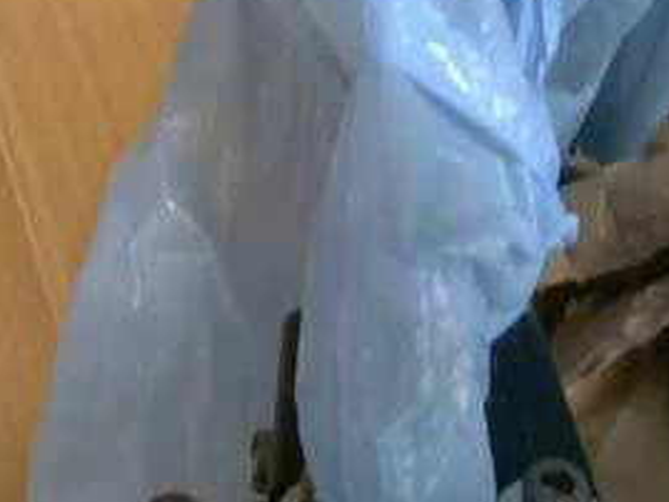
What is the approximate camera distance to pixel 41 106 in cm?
40.0

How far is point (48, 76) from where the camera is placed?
15.91 inches

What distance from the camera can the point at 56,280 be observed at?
37.4cm

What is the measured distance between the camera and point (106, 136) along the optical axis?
0.40 metres
